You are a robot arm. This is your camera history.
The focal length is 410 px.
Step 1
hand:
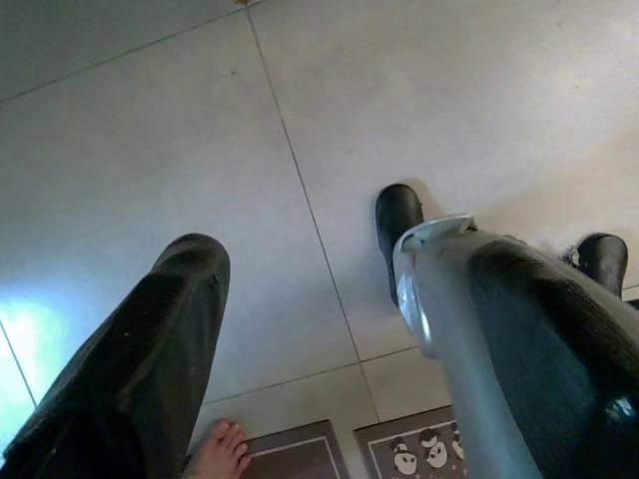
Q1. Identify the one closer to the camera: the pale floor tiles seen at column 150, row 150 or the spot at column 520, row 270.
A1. The spot at column 520, row 270.

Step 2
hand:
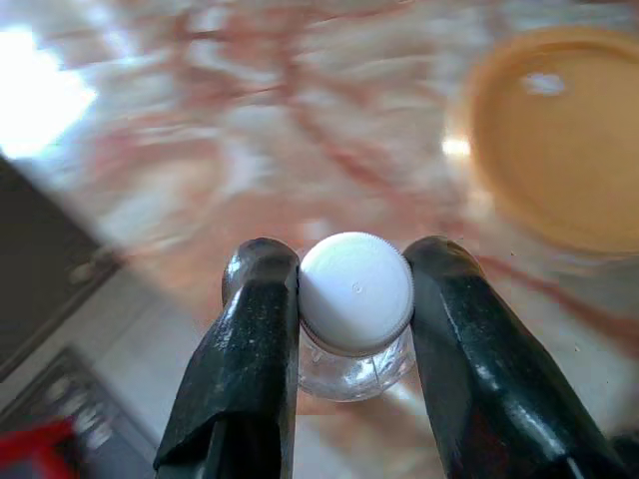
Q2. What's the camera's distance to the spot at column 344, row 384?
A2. Approx. 11.7 centimetres.

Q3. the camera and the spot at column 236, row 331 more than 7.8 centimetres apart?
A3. No.

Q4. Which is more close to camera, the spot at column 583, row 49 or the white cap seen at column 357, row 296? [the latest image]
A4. The white cap seen at column 357, row 296.

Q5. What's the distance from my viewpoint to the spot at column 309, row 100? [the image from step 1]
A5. Approx. 61.5 centimetres.

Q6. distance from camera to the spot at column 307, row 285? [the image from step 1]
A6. Approx. 65.4 centimetres.

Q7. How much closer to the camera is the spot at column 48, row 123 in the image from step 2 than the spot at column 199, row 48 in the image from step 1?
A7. 32.4 centimetres.

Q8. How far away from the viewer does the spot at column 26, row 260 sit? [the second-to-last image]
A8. Approx. 70.2 centimetres.

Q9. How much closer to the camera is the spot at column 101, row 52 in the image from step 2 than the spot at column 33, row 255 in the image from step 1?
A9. 38.2 centimetres.

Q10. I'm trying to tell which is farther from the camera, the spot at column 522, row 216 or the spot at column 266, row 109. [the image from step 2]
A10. The spot at column 266, row 109.

